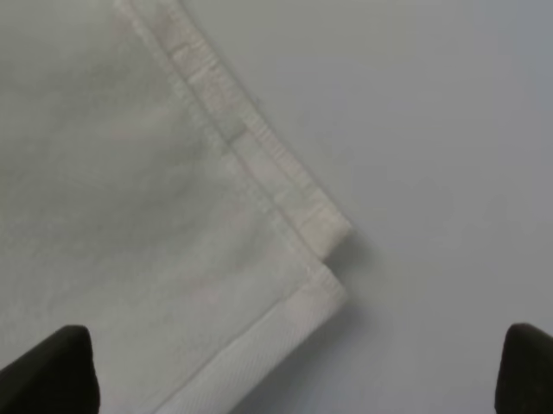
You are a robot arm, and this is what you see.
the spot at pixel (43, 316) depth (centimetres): 18.7
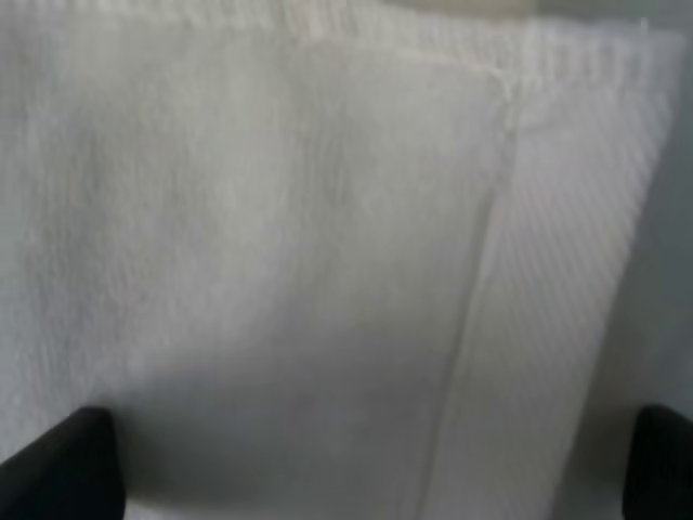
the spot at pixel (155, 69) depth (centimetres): 10.0
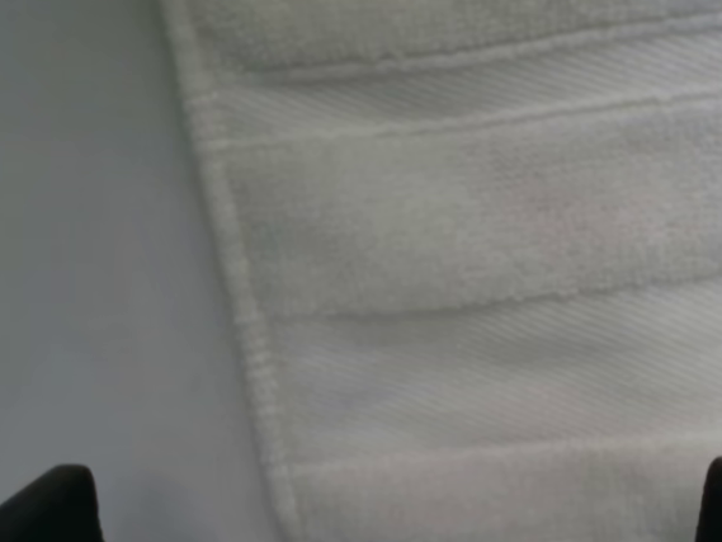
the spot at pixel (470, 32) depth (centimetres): 11.1
